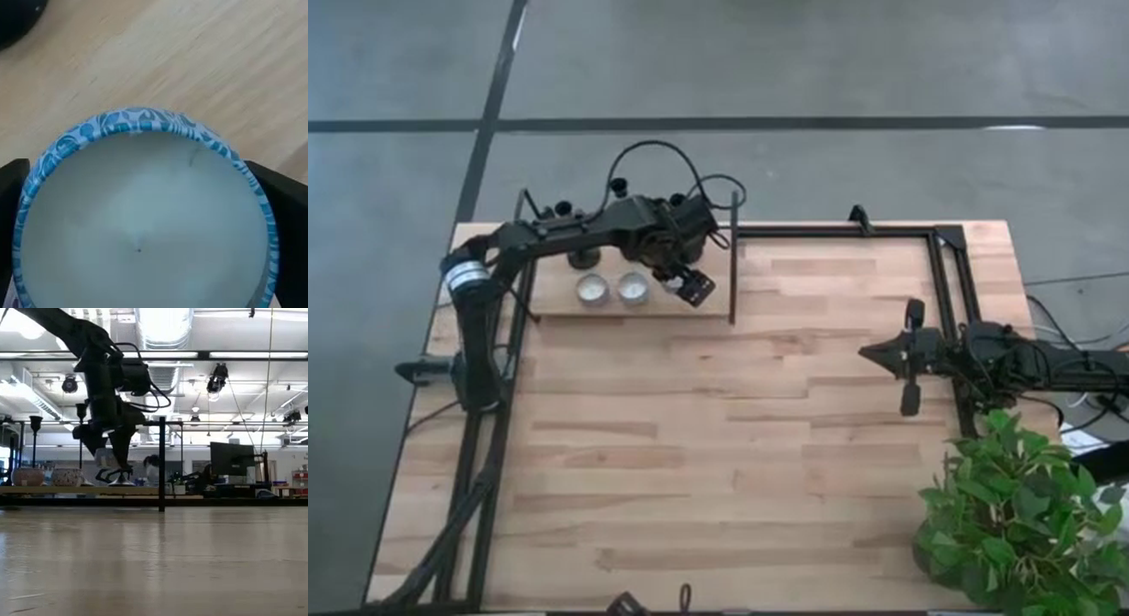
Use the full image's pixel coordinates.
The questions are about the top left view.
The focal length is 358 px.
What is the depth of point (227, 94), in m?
0.16
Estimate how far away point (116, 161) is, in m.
0.08
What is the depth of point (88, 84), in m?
0.16
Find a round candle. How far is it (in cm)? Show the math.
Pixel: (140, 211)
Edges: (18, 207), (271, 207)
Apparent size = 271 - 18 = 253 px
True size ≈ 5.3 cm
Distance from the camera = focal length × true size / apparent size = 358 × 5.3 / 253 = 7.5 cm
